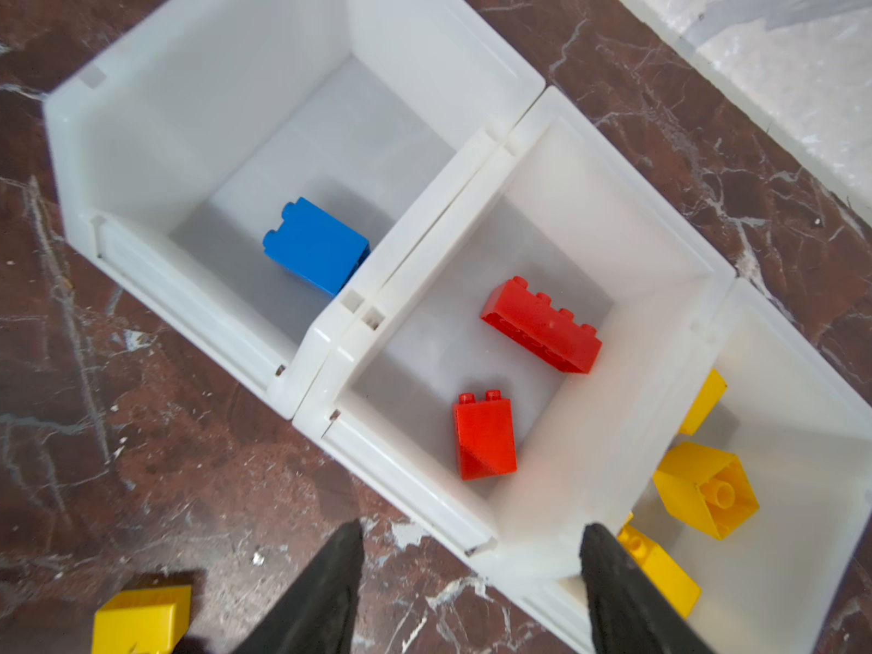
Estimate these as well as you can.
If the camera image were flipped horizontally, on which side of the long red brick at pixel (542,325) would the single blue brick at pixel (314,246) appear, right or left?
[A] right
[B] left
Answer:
A
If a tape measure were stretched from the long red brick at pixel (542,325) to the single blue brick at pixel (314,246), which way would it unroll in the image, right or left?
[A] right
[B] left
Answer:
B
